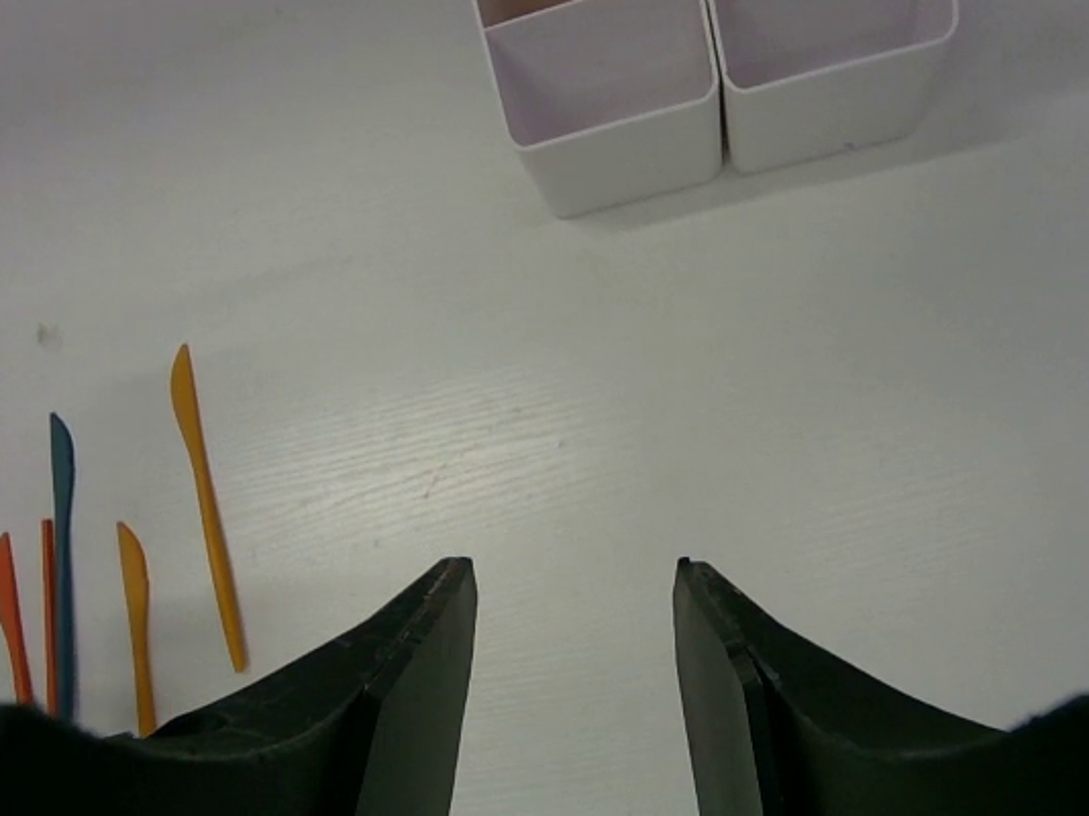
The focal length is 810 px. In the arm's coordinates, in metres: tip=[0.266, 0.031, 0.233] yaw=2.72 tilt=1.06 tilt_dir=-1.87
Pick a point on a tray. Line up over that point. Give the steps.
Tray: at (618, 143)
Spot straight below the gripper: (687, 600)
Error right in the picture ~ -0.020 m
Error up in the picture ~ 0.200 m
Picture right, in the arm's axes = (cos(yaw), sin(yaw)) = (cos(2.72), sin(2.72)) = (-0.912, 0.409)
Picture up, in the arm's axes = (-sin(yaw), cos(yaw)) = (-0.409, -0.912)
Move = error right * picture right + error up * picture up = -0.020 * (-0.912, 0.409) + 0.200 * (-0.409, -0.912) = (-0.064, -0.191) m
Goal = tip + move = (0.266, 0.031) + (-0.064, -0.191) = (0.202, -0.160) m
Distance to move = sqrt((-0.064)**2 + (-0.191)**2) = 0.201 m
Lined up before moving (within 0.02 m)? 0.201 >= 0.02, so no
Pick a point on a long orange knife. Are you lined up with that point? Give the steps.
Long orange knife: at (206, 508)
Spot straight below the gripper: (687, 600)
Error right in the picture ~ -0.256 m
Error up in the picture ~ 0.050 m
Picture right, in the arm's axes = (cos(yaw), sin(yaw)) = (cos(2.72), sin(2.72)) = (-0.912, 0.409)
Picture up, in the arm's axes = (-sin(yaw), cos(yaw)) = (-0.409, -0.912)
Move = error right * picture right + error up * picture up = -0.256 * (-0.912, 0.409) + 0.050 * (-0.409, -0.912) = (0.213, -0.150) m
Goal = tip + move = (0.266, 0.031) + (0.213, -0.150) = (0.479, -0.119) m
Distance to move = sqrt(0.213**2 + (-0.150)**2) = 0.261 m
Lined up (within 0.02 m)? 0.261 >= 0.02, so no
